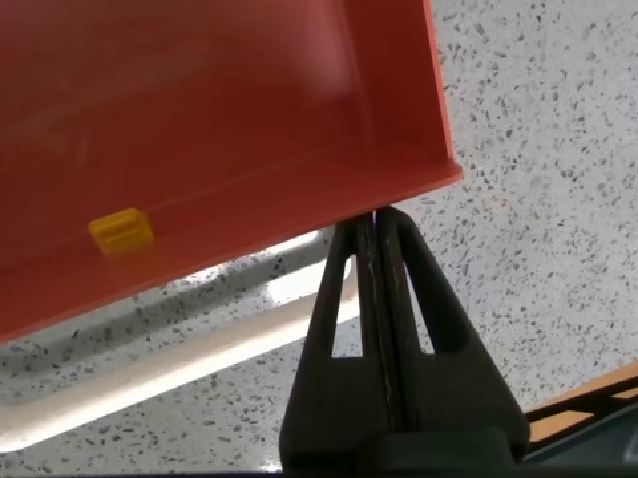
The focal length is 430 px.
How much more remote from the camera is the spot at (x=520, y=36) than the spot at (x=386, y=199), in centimetres? Round it.
=> around 6 cm
From this vantage point, how far off is the spot at (x=501, y=110), in centimetres? Round it.
=> around 18 cm
Is the spot at (x=262, y=242) more than 4.9 cm from where the picture was taken? True or false?
=> true
Quick one: depth of the handle seen at (x=121, y=385), in centimetres? Round it.
=> around 16 cm
The spot at (x=520, y=36) to the handle seen at (x=121, y=385), how far, in centimetres? Round it.
=> around 21 cm
If I'm looking through this camera, how far away is the spot at (x=218, y=182), in centimetres? Round it.
=> around 17 cm
Give me the depth of the spot at (x=184, y=24). (Unit: centimetres) Round it.
=> around 15 cm
